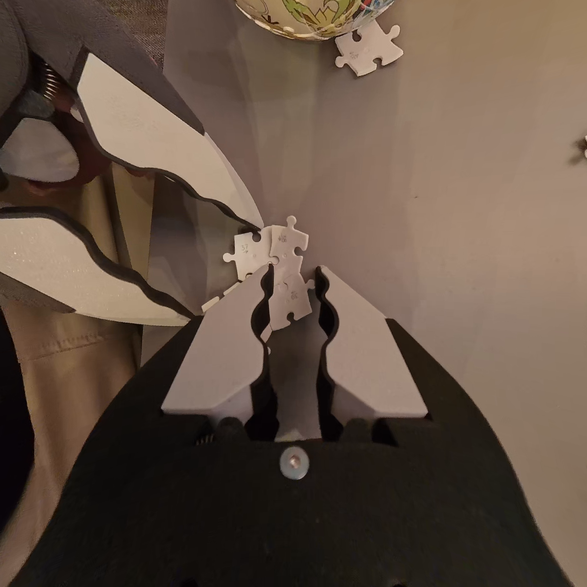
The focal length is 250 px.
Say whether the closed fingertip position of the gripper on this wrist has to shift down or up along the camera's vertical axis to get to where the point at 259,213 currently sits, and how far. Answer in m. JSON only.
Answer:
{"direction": "up", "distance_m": 0.032}

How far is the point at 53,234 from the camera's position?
93 mm

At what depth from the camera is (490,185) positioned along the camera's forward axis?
14.7 cm

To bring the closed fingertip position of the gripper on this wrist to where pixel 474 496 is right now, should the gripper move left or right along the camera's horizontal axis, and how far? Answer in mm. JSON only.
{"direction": "right", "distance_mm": 35}

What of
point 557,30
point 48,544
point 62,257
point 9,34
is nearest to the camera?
point 48,544

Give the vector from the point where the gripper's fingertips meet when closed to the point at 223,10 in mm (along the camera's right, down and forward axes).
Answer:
(-45, -165, 4)

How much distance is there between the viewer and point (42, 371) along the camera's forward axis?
0.170m

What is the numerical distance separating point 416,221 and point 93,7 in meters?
0.163

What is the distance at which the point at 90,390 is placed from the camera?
18.5cm

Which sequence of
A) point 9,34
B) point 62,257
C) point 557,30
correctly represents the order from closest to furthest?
1. point 9,34
2. point 62,257
3. point 557,30

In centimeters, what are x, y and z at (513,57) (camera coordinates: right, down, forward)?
(12.9, -13.8, 14.5)

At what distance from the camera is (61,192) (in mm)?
163

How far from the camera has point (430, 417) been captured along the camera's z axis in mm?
62

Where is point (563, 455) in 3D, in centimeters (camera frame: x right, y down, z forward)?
(15.9, 9.5, 14.5)

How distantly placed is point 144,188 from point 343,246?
0.453 ft

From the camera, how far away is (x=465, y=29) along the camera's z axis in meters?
0.146

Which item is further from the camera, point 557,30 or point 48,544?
point 557,30

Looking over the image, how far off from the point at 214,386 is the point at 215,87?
184 millimetres

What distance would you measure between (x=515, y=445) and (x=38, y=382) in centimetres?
30.8

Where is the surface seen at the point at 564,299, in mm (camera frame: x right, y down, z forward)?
(158, 3, 144)

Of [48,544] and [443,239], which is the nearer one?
[48,544]

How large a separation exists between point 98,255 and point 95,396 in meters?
0.139

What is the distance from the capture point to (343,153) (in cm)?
15.3

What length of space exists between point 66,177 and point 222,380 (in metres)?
0.122

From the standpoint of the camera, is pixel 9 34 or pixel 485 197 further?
pixel 485 197

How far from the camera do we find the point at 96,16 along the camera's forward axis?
79 millimetres

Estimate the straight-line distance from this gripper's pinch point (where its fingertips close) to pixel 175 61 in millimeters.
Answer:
156
